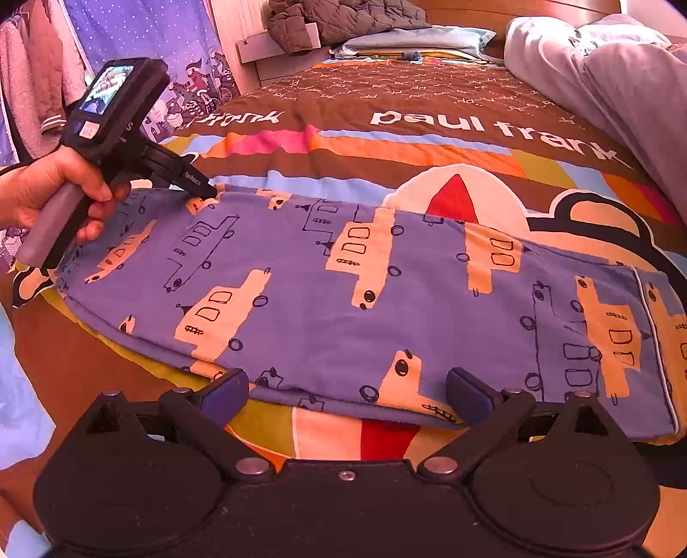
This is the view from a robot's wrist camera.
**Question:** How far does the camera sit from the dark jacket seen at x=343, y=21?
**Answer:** Estimated at 97.5 cm.

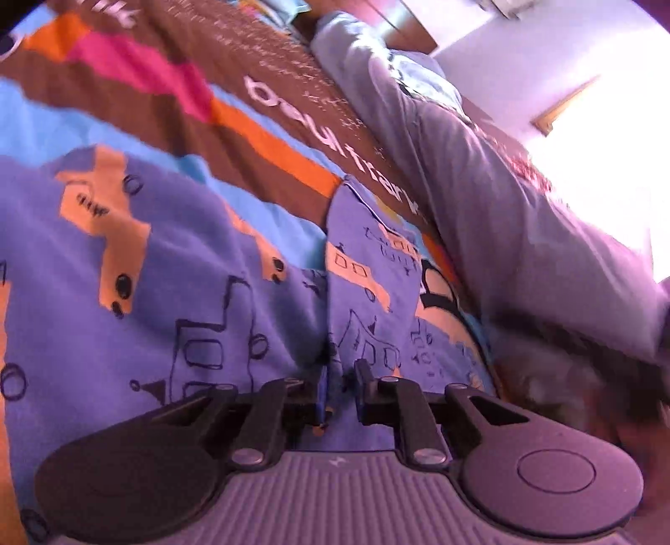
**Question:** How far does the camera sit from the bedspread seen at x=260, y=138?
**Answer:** Estimated at 24.8 cm.

